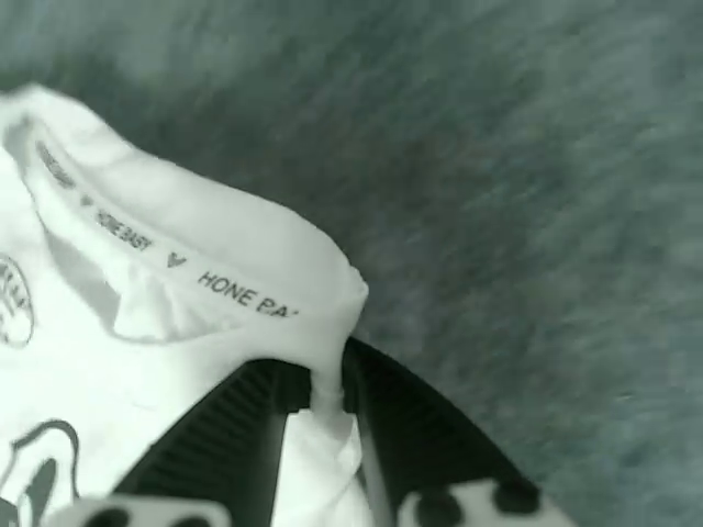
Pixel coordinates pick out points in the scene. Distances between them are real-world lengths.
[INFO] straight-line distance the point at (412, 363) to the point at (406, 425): 10.1 centimeters
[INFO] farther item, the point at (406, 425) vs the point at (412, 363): The point at (412, 363)
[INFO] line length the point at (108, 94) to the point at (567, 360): 20.0 centimeters
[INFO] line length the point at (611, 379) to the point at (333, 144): 13.8 centimeters
